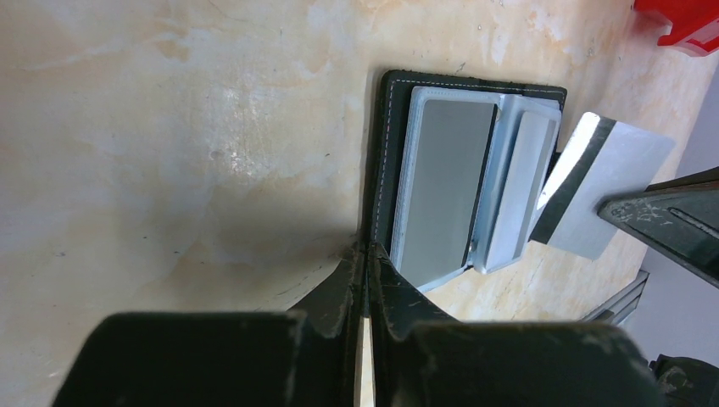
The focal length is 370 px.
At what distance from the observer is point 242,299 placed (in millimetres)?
123

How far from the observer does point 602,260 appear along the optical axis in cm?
42.3

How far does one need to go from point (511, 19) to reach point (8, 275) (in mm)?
204

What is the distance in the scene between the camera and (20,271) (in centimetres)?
8.2

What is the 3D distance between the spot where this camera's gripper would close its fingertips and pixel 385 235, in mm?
10

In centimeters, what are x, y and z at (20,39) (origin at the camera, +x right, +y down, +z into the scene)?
(-6.8, -3.3, 7.2)

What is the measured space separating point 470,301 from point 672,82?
1.190 feet

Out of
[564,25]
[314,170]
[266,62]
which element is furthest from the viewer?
[564,25]

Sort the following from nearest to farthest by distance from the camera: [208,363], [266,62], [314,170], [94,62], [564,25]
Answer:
[208,363]
[94,62]
[266,62]
[314,170]
[564,25]

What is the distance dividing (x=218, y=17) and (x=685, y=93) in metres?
0.56

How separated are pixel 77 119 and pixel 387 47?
9.6 cm

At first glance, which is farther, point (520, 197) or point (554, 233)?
point (554, 233)

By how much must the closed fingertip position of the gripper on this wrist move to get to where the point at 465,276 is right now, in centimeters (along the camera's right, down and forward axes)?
(6.0, 2.5, 7.1)

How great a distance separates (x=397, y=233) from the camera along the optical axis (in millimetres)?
154

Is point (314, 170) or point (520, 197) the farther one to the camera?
point (520, 197)

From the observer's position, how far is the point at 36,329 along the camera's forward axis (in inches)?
3.45

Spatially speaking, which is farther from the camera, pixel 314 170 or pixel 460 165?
pixel 460 165

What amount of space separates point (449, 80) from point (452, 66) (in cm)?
1.2

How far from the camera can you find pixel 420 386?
0.03m

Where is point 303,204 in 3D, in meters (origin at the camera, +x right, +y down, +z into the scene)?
(-0.021, 0.000, 0.128)

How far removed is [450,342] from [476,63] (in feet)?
0.53

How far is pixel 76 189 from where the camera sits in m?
0.09

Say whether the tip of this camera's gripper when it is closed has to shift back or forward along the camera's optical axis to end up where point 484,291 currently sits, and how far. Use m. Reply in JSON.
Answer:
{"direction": "forward", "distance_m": 0.094}

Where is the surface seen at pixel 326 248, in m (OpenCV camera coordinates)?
(-0.015, 0.017, 0.140)

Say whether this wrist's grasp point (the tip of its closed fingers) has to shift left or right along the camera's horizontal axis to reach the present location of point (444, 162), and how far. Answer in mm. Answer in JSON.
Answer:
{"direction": "right", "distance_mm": 34}

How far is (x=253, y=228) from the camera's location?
0.12m

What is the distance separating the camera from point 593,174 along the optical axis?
0.717 ft
